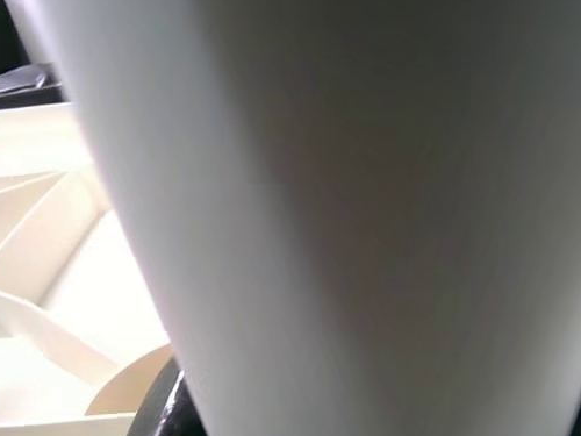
| camera range to pixel x=489, y=190 (inches) | 1.8 |
| pixel x=436, y=328 depth value (inches) | 2.0 |
| pixel x=443, y=111 depth (inches) | 1.6 |
| measured depth of pixel x=269, y=248 (inches) | 2.0 |
| pixel x=115, y=165 depth from viewpoint (inches) | 2.1 |
| pixel x=461, y=99 camera range (inches) | 1.6 |
